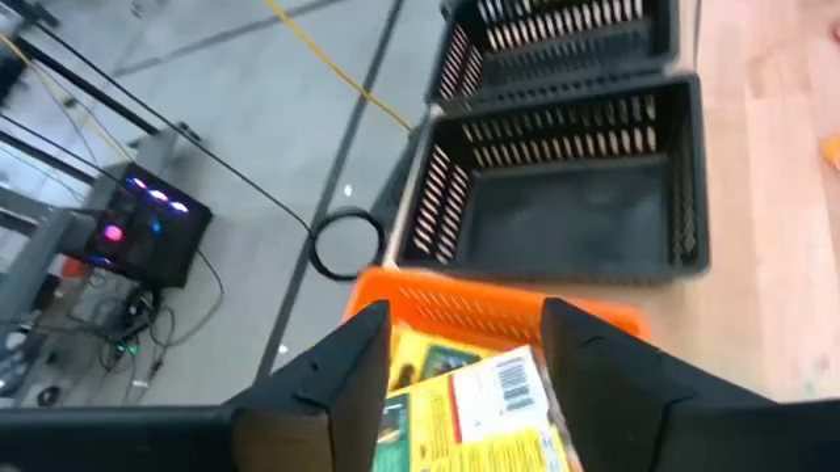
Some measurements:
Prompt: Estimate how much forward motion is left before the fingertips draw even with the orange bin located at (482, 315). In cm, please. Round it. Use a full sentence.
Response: In the pointing direction, the distance still to close between the jaws and the orange bin located at (482, 315) is 10cm.

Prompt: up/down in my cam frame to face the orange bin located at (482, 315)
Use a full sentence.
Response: In the wrist camera frame, the gripper points at the orange bin located at (482, 315) by going down.

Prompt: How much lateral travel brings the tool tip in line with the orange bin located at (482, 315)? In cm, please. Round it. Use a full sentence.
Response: Laterally, the orange bin located at (482, 315) lies away from the gripper tips by 2cm to the right.

